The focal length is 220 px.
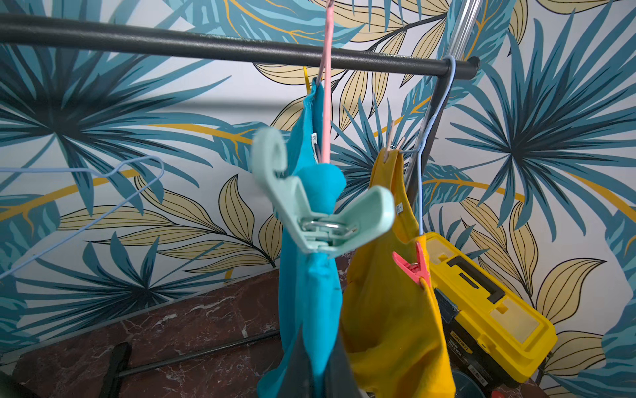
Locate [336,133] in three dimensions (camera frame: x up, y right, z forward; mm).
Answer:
(172, 54, 636)

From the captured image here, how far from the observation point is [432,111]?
0.274m

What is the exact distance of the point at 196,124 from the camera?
1.529 feet

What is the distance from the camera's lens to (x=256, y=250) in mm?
712

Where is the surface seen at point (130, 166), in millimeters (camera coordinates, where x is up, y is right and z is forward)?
(60, -378, 448)

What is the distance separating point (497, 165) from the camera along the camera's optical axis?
1.973 ft

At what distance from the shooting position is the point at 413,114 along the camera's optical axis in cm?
72.5

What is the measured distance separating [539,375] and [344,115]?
0.832m

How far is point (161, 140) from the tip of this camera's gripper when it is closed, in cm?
50.3

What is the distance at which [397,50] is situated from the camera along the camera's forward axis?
0.588 meters

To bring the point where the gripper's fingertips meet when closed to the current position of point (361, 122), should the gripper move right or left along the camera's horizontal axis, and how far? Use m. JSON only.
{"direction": "right", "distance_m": 0.129}

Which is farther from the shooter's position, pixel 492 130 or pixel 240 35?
pixel 492 130

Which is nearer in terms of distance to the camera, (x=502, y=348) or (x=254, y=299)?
(x=502, y=348)

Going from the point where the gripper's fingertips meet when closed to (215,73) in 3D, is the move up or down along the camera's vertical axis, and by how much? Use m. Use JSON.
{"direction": "up", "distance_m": 0.280}

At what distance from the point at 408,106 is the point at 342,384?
2.505ft

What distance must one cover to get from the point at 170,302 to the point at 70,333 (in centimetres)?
21.2

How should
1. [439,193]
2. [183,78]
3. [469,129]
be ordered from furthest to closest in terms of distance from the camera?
[439,193] > [469,129] > [183,78]

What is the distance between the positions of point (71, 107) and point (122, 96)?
0.074 m

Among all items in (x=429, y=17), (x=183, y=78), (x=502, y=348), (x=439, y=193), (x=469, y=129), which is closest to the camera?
(x=183, y=78)

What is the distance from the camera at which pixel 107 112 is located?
1.290 ft

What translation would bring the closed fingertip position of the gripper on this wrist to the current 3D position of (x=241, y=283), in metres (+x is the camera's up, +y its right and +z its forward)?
(-0.200, -0.241, 0.609)

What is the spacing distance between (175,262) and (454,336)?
75.3 cm

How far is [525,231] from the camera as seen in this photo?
1.859ft

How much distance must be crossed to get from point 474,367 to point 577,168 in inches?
18.92

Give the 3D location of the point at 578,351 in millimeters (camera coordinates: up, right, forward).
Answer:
(-331, 603, 512)

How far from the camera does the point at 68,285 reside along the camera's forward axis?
50.4cm

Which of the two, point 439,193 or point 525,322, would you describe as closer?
point 525,322
